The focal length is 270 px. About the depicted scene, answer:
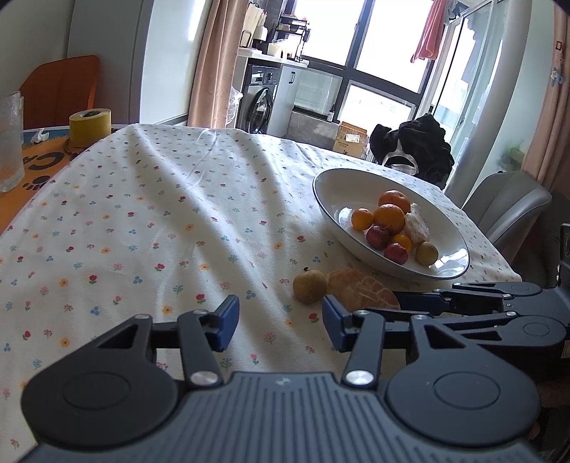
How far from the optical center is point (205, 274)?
19.8 cm

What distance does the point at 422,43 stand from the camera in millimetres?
1443

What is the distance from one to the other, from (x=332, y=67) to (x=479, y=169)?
199.9cm

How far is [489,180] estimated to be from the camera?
0.990 meters

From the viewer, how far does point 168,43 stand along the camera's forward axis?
71.8cm

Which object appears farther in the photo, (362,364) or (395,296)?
(395,296)

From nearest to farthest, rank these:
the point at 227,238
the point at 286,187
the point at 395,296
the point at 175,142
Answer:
the point at 395,296, the point at 227,238, the point at 286,187, the point at 175,142

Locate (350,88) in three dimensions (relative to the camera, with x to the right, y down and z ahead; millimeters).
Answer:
(732, -1597, 2447)

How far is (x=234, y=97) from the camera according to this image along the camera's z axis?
1.318 metres

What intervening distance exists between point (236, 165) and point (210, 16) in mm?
990

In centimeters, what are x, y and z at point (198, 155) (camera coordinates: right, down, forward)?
(-12.4, -12.1, 36.9)

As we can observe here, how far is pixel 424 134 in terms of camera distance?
3.523 ft

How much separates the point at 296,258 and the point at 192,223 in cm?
10.2

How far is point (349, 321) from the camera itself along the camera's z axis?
0.100m

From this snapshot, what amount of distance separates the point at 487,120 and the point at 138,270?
58.65 inches

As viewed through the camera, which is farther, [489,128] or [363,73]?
[363,73]

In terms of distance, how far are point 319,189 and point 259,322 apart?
0.166 m

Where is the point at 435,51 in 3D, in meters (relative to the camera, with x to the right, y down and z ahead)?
(1.157, -1.398, 1.371)

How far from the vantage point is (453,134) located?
4.325 feet

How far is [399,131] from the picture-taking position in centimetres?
114.9

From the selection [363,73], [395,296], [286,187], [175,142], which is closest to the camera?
[395,296]

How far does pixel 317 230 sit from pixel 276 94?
2.087 metres

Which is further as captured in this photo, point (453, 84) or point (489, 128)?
point (453, 84)
